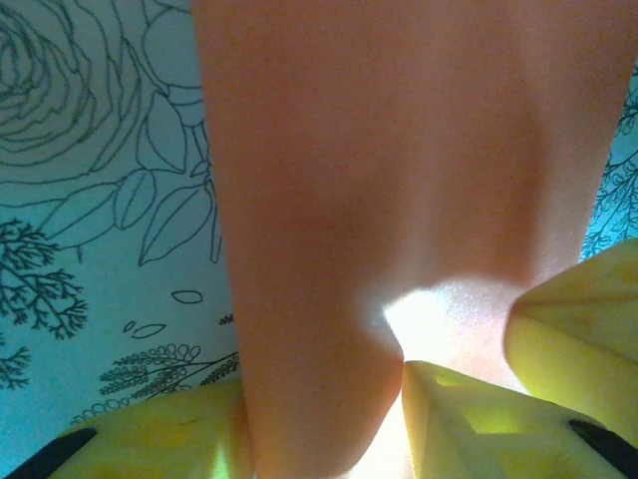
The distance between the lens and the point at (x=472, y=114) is 75 mm.
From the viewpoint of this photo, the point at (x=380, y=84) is 66 mm away.
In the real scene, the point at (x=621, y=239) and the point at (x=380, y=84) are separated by 84 mm, point to point.
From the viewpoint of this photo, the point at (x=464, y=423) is 64 mm away.
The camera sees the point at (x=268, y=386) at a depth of 83 mm.
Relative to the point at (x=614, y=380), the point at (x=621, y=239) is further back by 38 mm.
